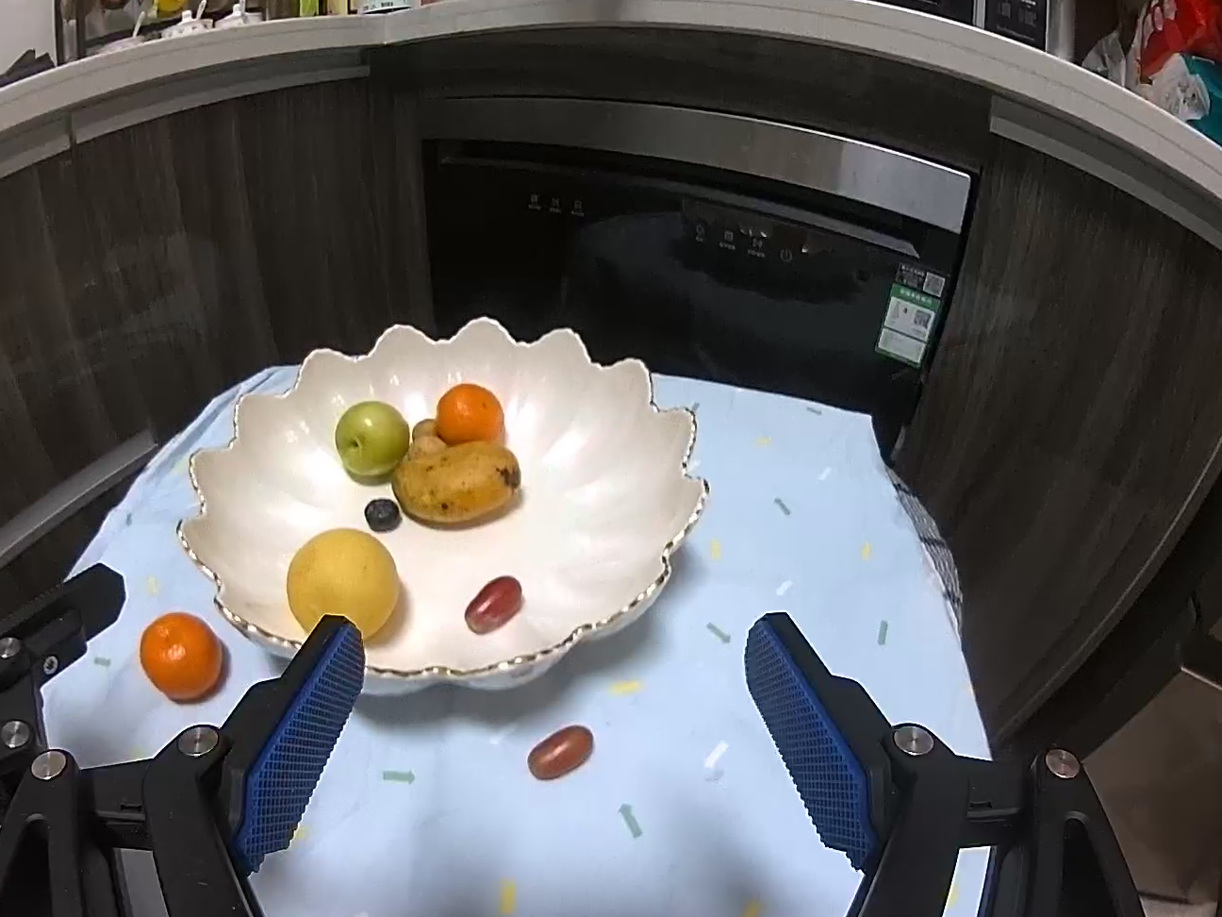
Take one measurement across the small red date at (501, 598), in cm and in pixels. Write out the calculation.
Real size ≈ 3.3 cm
Opposite edges: (470, 629), (518, 582)
Apparent size = √((518 - 470)² + (629 - 582)²) = 67 px
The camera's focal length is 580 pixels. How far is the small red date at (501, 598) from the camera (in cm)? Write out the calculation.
Depth = focal length × real size / apparent size = 580 × 3.3 / 67 = 28.6 cm
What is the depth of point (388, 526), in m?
0.331
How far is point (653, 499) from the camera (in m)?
0.313
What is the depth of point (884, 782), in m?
0.064
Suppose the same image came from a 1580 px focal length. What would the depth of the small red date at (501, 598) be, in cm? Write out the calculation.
Depth = focal length × real size / apparent size = 1580 × 3.3 / 67 = 77.8 cm
